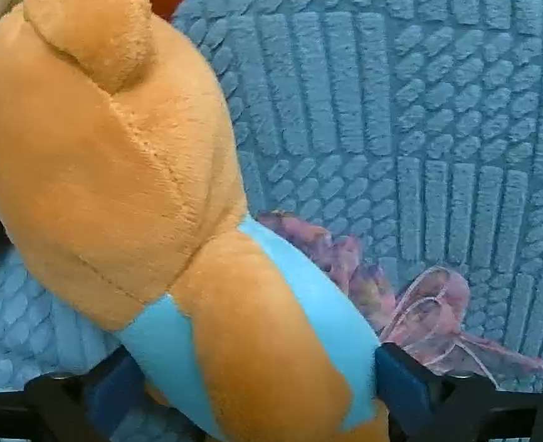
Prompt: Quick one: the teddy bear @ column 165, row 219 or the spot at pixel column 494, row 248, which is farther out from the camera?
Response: spot at pixel column 494, row 248

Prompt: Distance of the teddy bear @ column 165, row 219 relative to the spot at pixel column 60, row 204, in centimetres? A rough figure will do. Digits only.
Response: 3

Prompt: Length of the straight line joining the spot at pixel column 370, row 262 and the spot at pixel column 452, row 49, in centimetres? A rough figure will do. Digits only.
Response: 11

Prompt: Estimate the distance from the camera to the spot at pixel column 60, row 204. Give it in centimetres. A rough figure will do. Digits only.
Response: 11

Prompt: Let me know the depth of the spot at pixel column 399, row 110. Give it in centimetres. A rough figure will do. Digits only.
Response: 19

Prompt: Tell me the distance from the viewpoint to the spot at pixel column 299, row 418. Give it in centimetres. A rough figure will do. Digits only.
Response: 12

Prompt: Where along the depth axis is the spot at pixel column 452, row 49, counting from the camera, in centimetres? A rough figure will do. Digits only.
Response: 17

